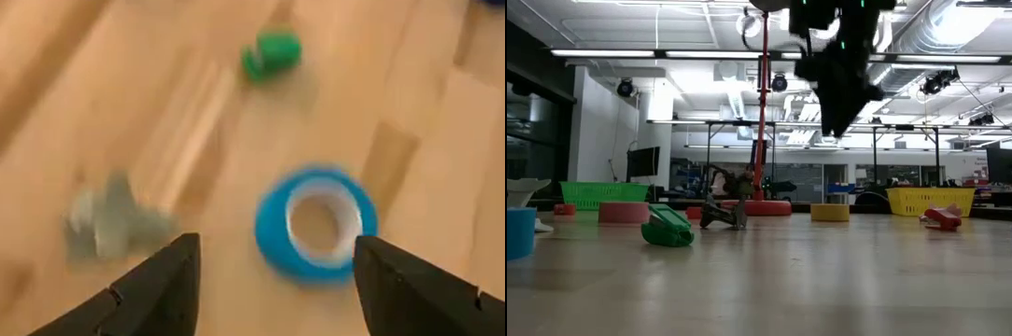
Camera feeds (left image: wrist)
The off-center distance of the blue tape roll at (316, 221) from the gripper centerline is 0.036 m right.
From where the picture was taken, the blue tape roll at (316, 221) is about 0.255 m away.
